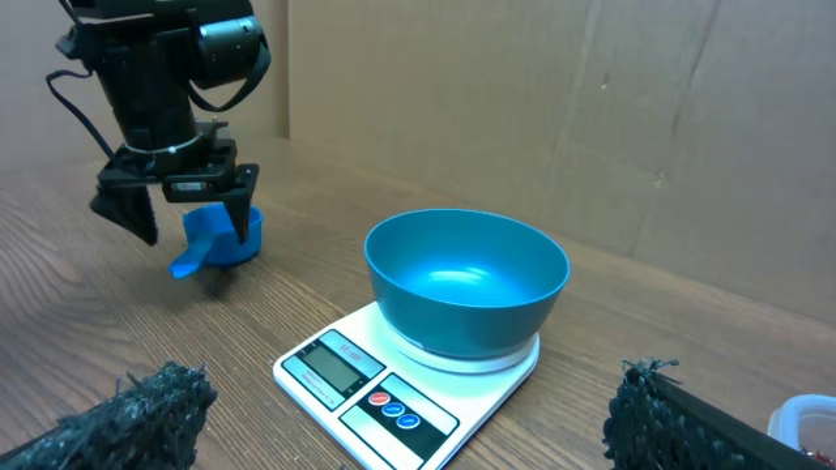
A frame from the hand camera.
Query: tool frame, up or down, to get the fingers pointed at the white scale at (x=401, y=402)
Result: down
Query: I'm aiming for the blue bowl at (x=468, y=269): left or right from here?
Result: right
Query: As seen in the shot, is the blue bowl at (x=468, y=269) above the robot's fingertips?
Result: yes
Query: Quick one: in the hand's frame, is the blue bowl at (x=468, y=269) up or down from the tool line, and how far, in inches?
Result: down by 5.5 in
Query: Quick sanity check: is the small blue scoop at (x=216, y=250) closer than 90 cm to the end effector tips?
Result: yes
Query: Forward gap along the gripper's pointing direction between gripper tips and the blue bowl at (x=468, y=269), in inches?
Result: 11.8 in
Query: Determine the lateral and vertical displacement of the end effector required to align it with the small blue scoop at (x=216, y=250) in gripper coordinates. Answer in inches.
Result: left by 8.8 in, down by 5.6 in
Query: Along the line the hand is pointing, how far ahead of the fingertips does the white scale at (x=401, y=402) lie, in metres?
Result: 0.154 m
